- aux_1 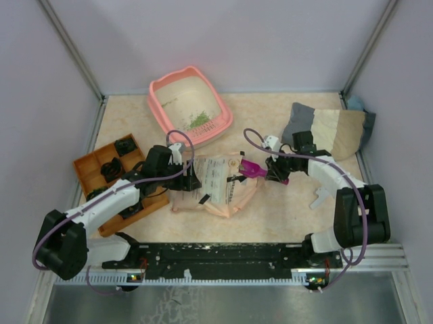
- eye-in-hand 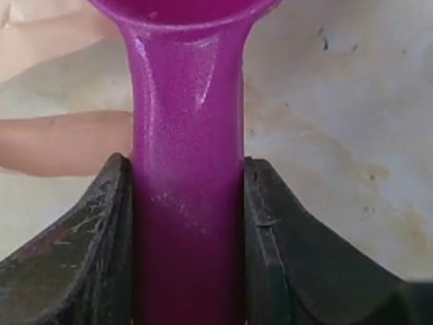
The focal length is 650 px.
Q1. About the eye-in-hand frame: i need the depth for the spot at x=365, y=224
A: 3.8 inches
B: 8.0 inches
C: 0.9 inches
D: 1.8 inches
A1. B: 8.0 inches

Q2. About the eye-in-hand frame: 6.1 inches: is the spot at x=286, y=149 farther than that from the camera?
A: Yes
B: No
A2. A: Yes

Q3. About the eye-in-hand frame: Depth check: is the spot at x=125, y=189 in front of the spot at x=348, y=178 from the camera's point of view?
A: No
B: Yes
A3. B: Yes

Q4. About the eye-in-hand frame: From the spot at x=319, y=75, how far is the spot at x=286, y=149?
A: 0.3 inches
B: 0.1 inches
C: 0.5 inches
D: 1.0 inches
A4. D: 1.0 inches

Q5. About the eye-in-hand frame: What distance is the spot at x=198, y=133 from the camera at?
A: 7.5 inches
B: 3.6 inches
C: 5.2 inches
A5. C: 5.2 inches

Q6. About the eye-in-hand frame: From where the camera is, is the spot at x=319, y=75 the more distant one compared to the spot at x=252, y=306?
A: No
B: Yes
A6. B: Yes

